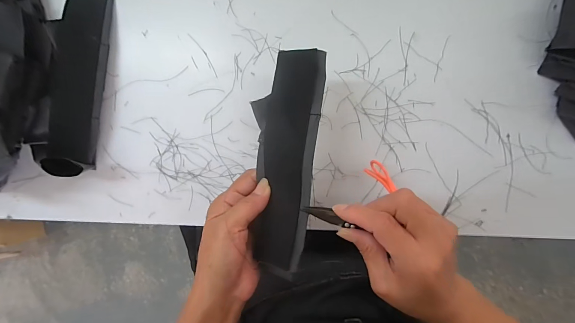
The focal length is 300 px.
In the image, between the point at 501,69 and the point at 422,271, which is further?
the point at 501,69

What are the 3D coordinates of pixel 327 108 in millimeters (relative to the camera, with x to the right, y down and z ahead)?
(46, -60, 340)

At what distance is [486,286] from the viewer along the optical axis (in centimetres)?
120.0

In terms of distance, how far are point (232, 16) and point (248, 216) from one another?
0.223 m

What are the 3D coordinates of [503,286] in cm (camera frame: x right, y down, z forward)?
(85.8, 49.7, 118.3)

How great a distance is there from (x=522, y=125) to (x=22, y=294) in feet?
6.215

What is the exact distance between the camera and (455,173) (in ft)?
1.145

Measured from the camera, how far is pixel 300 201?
0.243 m

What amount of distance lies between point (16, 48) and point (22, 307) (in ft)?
5.394

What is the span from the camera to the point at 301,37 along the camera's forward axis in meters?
0.327

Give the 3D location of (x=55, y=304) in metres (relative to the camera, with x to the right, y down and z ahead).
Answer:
(-1.093, 0.674, 1.403)

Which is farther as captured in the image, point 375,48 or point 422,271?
point 375,48

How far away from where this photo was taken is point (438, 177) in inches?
13.79

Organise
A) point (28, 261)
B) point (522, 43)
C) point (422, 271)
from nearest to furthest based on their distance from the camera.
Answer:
1. point (422, 271)
2. point (522, 43)
3. point (28, 261)

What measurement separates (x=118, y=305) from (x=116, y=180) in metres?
1.288

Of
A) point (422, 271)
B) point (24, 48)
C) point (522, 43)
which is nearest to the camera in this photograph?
point (422, 271)

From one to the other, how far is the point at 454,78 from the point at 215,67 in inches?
10.51

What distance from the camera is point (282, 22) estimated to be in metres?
0.326

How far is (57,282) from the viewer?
1361mm

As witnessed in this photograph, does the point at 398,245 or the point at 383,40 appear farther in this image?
the point at 383,40

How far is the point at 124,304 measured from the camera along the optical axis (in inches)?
52.27

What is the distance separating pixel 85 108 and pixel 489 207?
1.550 ft

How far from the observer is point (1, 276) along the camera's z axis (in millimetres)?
1362
